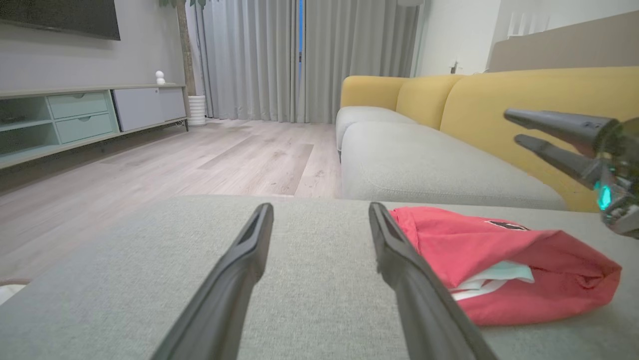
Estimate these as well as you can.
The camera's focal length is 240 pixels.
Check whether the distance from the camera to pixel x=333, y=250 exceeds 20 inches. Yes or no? no
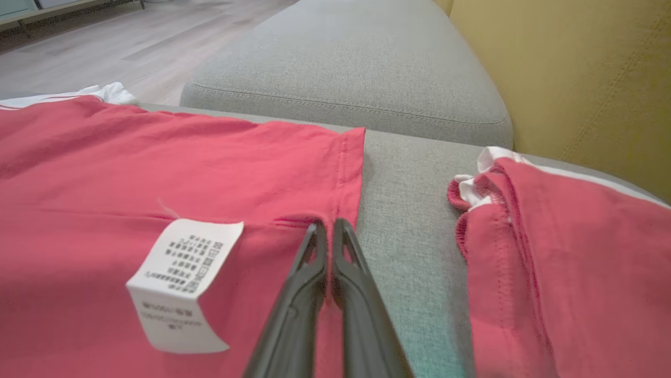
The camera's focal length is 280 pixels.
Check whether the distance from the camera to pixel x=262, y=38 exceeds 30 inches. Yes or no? no
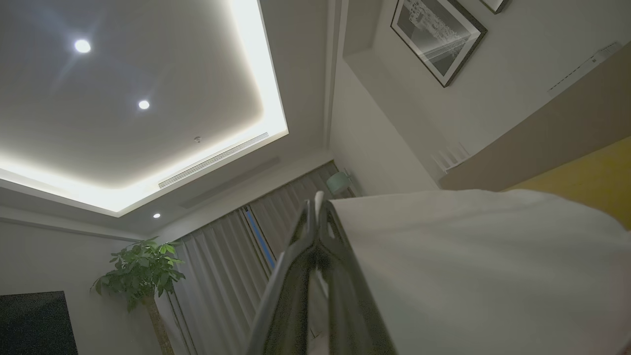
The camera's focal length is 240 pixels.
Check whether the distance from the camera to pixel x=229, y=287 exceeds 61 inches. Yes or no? yes
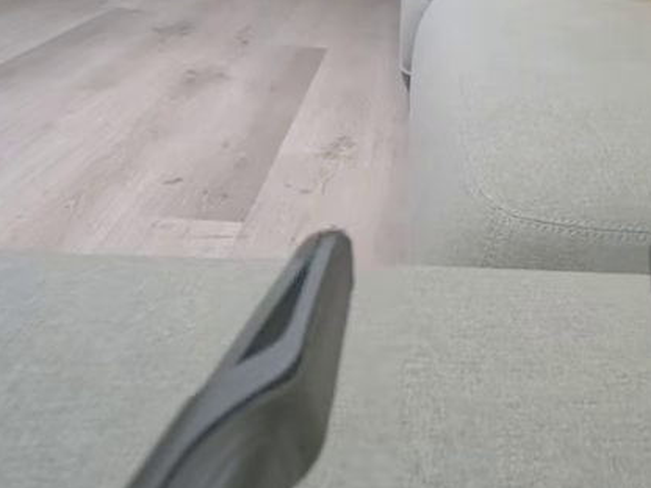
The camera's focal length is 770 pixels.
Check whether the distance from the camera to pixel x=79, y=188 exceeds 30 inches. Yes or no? yes
